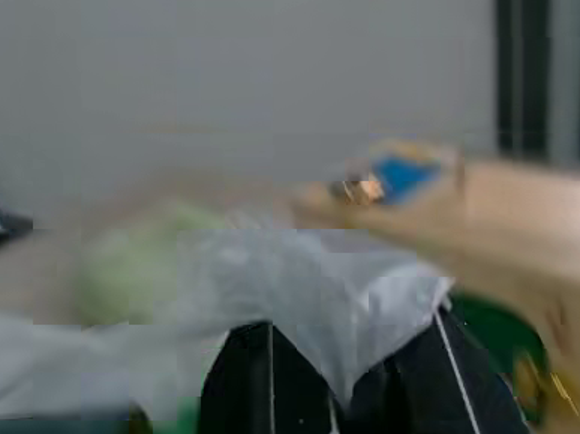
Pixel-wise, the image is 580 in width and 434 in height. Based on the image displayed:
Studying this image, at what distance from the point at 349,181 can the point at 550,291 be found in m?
0.151

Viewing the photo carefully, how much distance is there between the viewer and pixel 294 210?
1.281 feet

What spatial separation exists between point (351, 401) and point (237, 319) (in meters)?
0.022

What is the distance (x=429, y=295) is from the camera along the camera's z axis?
0.077 meters

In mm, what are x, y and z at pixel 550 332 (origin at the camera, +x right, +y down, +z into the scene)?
(128, 57, 295)

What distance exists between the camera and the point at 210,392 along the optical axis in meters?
0.069

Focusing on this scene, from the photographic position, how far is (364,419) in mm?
68

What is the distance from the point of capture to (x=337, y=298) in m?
0.076

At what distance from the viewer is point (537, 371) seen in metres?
0.308

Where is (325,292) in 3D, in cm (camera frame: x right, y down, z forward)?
(0.5, 1.0, 7.8)

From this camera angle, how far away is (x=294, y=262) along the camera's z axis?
0.086m

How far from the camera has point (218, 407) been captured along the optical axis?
6.6 cm

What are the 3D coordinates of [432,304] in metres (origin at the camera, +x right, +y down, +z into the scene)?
(0.018, 0.011, 0.075)

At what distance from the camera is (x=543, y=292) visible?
289mm
